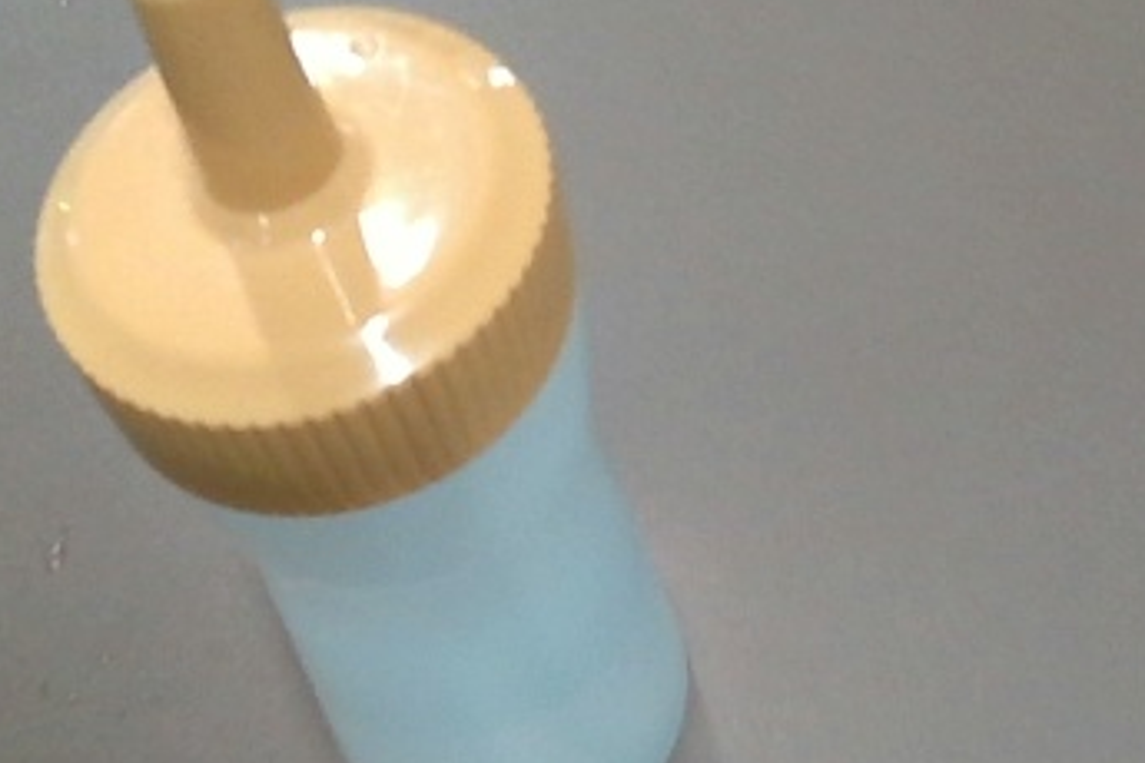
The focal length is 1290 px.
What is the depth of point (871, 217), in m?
0.306
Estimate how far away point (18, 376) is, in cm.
31.2
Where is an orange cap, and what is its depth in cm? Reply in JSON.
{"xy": [306, 280], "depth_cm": 12.3}
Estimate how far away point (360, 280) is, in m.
0.123
